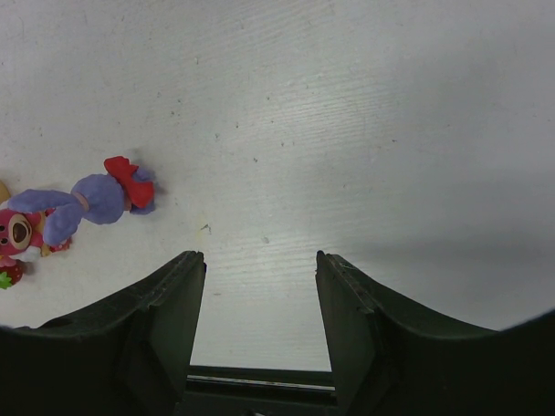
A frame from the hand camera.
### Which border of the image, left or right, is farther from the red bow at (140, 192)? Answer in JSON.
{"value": "right"}

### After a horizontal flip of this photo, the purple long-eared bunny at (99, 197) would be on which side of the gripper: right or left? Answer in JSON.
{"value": "right"}

